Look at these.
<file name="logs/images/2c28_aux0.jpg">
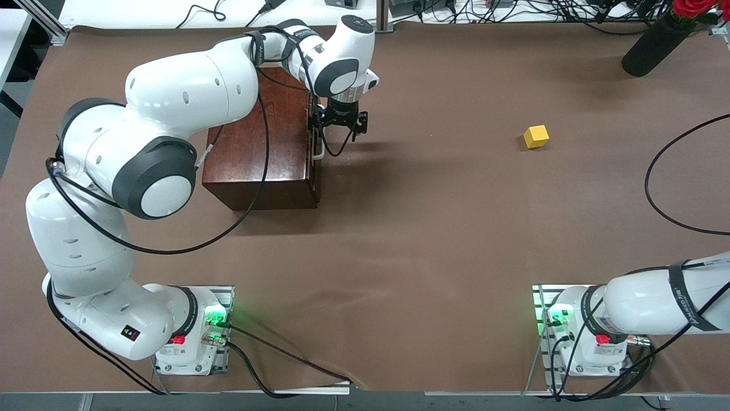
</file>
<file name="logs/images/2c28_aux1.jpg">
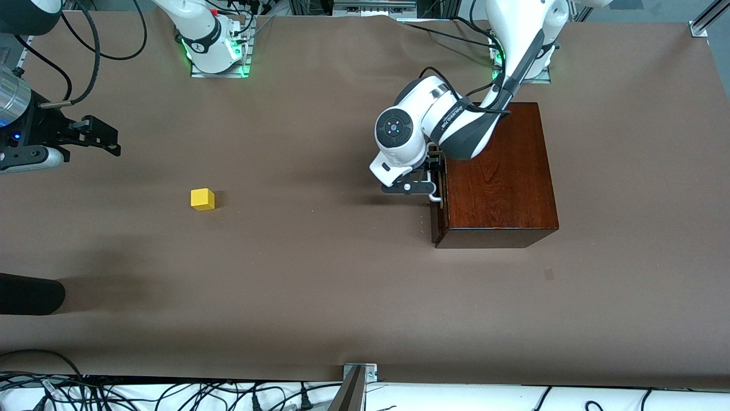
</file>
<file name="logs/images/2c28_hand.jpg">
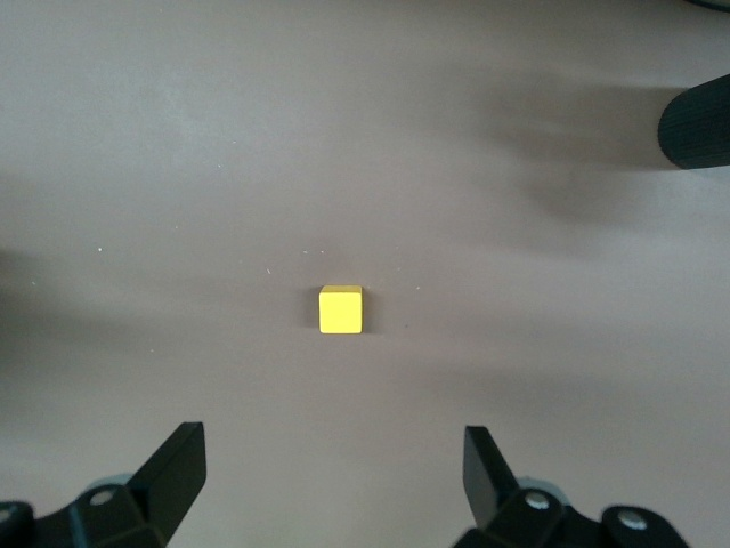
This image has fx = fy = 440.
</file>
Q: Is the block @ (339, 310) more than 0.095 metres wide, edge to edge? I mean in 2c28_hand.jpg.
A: no
